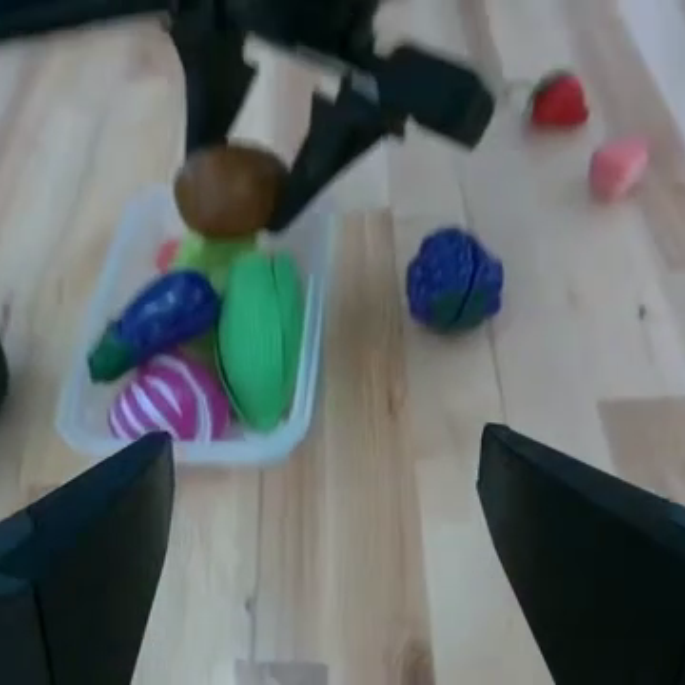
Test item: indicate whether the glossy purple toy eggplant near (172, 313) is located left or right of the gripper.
Left.
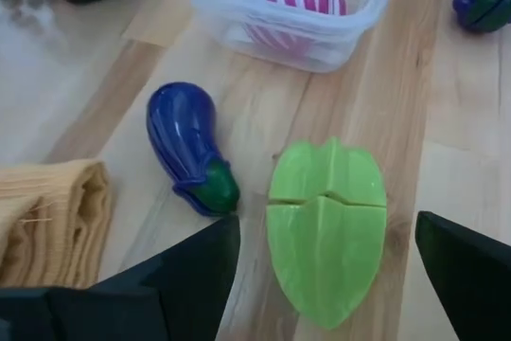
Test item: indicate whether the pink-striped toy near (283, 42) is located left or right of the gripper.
Left.
